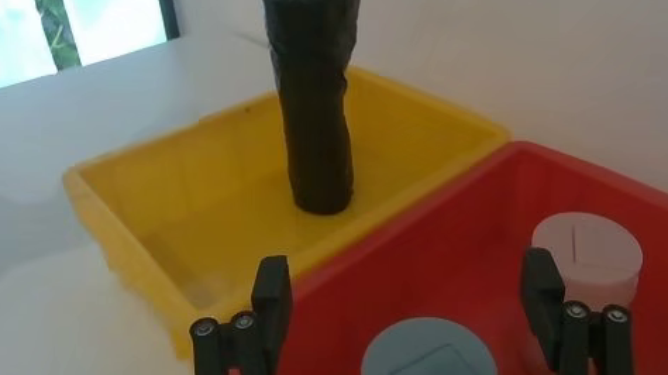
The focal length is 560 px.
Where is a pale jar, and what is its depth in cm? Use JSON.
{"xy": [584, 254], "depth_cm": 25.6}
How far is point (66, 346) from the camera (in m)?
0.317
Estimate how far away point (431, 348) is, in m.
0.211
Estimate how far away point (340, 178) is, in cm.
40.0
